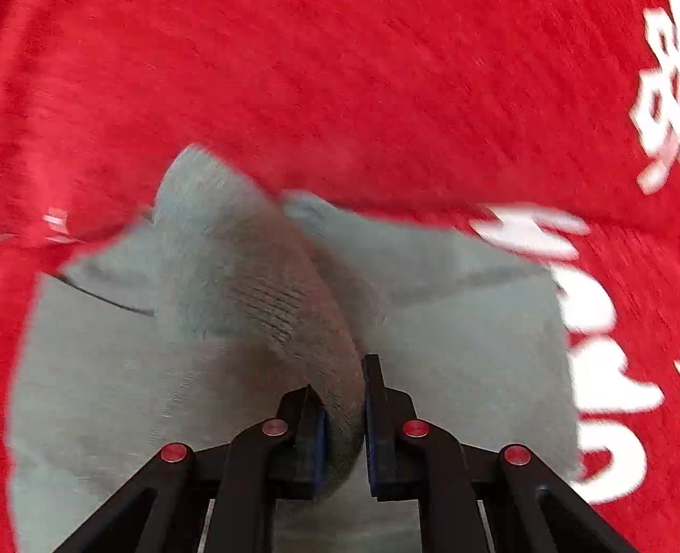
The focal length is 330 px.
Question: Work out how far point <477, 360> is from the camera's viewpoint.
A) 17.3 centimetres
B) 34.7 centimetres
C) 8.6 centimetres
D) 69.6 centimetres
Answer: A

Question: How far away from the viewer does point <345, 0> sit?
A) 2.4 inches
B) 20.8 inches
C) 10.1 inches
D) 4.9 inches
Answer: D

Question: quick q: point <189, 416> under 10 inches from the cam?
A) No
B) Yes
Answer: B

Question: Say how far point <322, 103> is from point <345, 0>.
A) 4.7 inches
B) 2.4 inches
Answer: B

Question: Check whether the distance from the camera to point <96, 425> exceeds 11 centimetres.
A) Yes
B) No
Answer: A

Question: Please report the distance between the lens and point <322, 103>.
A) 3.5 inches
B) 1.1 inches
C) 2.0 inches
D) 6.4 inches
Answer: D

